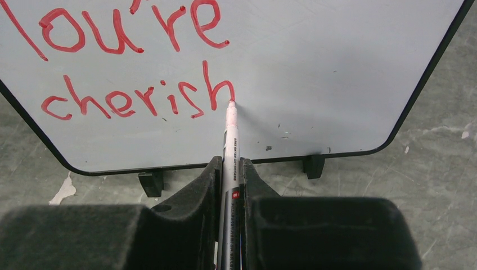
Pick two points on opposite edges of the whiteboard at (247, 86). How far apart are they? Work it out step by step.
Real span ~ 29.1 cm
Endpoints: (5, 86), (415, 86)
Span in the image = 415 - 5 = 410 px
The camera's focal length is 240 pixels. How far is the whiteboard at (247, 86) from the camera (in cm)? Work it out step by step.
Depth = focal length * real span / span in the image = 240 * 29.1 / 410 = 17.0 cm
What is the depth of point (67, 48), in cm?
14.6
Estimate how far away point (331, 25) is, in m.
0.149
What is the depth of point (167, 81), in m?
0.167
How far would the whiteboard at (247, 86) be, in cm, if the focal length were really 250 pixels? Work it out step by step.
Depth = focal length * real span / span in the image = 250 * 29.1 / 410 = 17.7 cm
